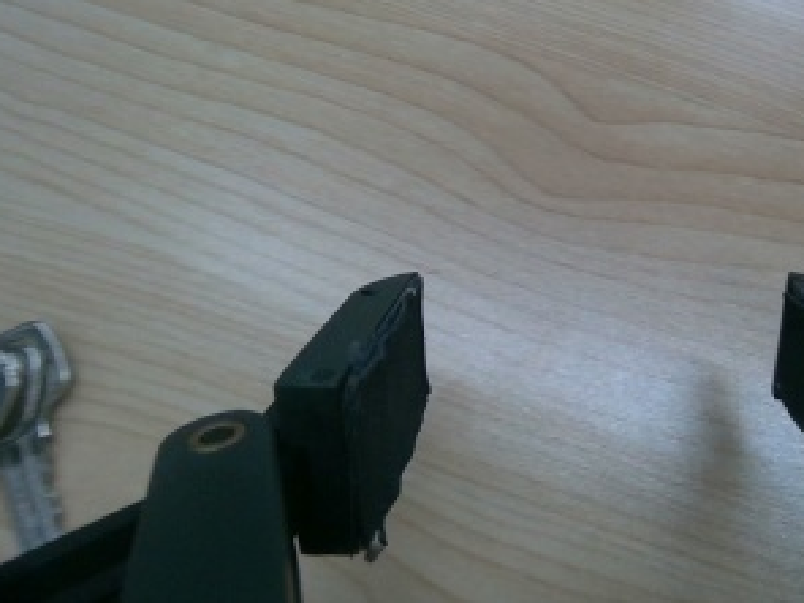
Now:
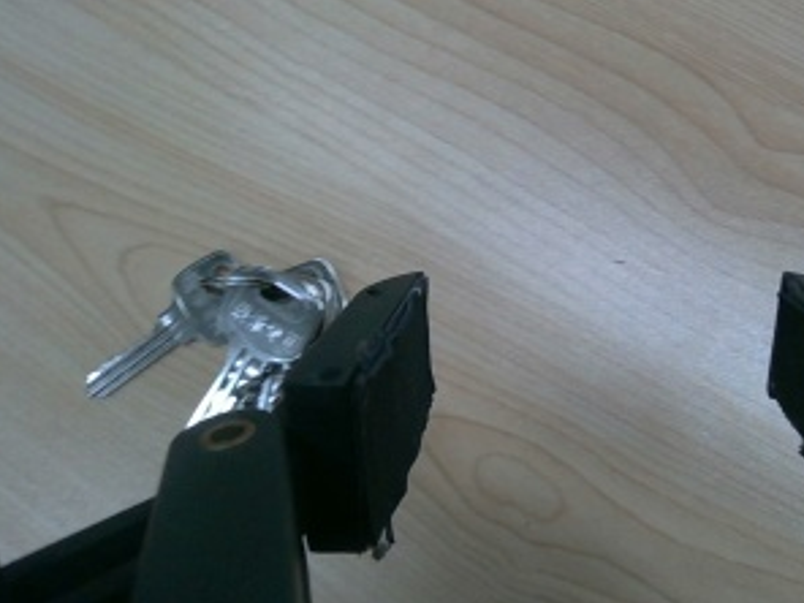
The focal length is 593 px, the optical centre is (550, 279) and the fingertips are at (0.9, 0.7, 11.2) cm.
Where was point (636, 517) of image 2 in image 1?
out of view
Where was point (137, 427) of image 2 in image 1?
out of view
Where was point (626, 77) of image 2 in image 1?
[430, 71]
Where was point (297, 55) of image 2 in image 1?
[37, 96]
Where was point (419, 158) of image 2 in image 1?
[182, 188]
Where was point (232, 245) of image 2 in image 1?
out of view
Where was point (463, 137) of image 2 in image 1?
[237, 157]
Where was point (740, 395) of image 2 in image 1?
[604, 414]
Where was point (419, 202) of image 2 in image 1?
[180, 237]
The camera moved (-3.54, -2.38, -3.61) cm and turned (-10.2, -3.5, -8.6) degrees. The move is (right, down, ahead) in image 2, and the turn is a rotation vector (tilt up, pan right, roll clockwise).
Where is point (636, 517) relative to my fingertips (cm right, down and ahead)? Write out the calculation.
Same point in image 1: out of view, so can't triangulate
Depth by eye ≈ 15.3 cm
Right of the camera = (x − centre x) × depth ÷ focal length = (636 − 550) × 15.3 ÷ 593 = 2.2 cm
Down from the camera = (y − centre y) × depth ÷ focal length = (517 − 279) × 15.3 ÷ 593 = 6.1 cm
From the fingertips = (right, down, depth) − fingertips = (2.2, 6.1, 15.3) − (0.9, 0.7, 11.2) = (1.3, 5.4, 4.1) cm
Would closing now pinch that exact spot? no
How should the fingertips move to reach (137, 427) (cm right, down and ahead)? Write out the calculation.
Same point in image 1: out of view, so can't triangulate
Depth by eye ≈ 15.9 cm
Right of the camera = (x − centre x) × depth ÷ focal length = (137 − 550) × 15.9 ÷ 593 = -11.1 cm
Down from the camera = (y − centre y) × depth ÷ focal length = (427 − 279) × 15.9 ÷ 593 = 4.0 cm
From the fingertips = (right, down, depth) − fingertips = (-11.1, 4.0, 15.9) − (0.9, 0.7, 11.2) = (-12.0, 3.3, 4.7) cm
Would closing now pinch that exact spot? no
